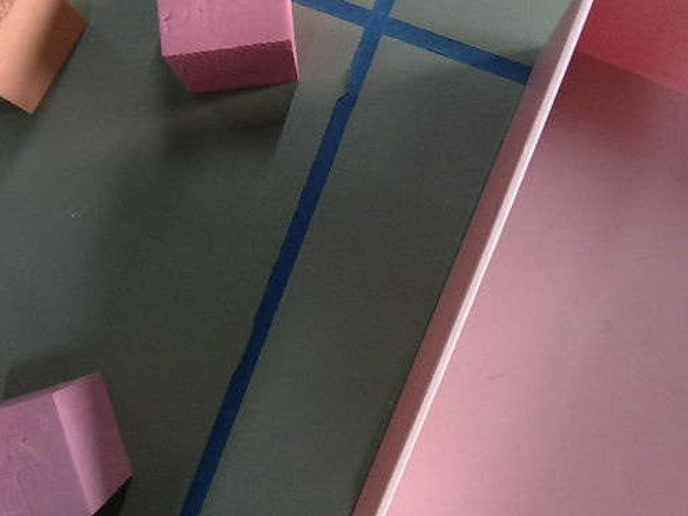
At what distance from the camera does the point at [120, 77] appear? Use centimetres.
The point at [120, 77] sits about 34.4 centimetres away.
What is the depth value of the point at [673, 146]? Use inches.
I'd say 13.5 inches.
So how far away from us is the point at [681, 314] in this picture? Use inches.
The camera is 13.4 inches from the point at [681, 314].
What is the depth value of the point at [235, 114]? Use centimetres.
Looks like 34.4 centimetres.
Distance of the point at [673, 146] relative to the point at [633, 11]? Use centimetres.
8.1 centimetres
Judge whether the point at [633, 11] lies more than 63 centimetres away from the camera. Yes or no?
no
